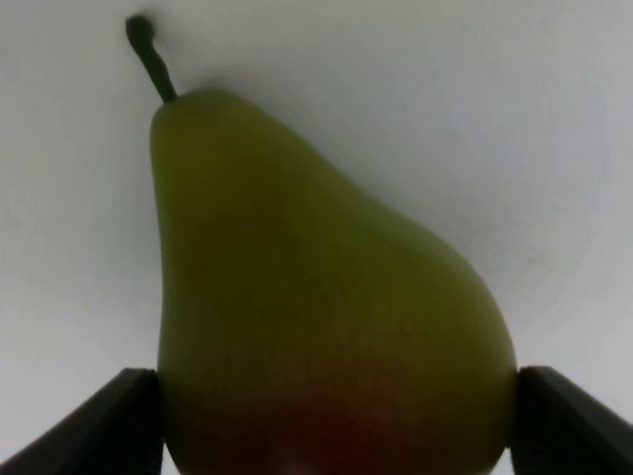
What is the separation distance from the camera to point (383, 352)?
0.099 meters

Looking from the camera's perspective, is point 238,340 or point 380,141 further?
point 380,141

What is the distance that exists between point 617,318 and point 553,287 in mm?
20

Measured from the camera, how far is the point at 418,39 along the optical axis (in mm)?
134

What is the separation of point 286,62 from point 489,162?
5.3 centimetres

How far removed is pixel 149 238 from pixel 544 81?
100 millimetres

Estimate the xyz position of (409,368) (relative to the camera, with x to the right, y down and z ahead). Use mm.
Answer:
(15, 22, 99)

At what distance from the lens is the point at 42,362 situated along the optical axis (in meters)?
0.159

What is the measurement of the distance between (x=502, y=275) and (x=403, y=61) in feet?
0.193

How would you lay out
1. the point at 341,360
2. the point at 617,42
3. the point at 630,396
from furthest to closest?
the point at 630,396 → the point at 617,42 → the point at 341,360

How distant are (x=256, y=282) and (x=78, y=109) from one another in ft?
0.213

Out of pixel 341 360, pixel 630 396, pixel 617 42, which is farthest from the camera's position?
pixel 630 396

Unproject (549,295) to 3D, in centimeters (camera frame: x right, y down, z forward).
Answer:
(6.0, 1.6, 15.5)

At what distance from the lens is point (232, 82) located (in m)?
0.137

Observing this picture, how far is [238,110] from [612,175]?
0.294ft

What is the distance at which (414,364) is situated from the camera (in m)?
0.099

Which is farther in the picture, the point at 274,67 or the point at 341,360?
the point at 274,67

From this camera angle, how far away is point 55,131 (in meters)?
0.140

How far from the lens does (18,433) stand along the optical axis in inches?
6.51

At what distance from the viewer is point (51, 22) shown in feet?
0.435

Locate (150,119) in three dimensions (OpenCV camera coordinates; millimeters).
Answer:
(-38, -27, 139)

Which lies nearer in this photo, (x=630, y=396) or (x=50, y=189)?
(x=50, y=189)

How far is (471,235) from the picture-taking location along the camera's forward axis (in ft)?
0.489
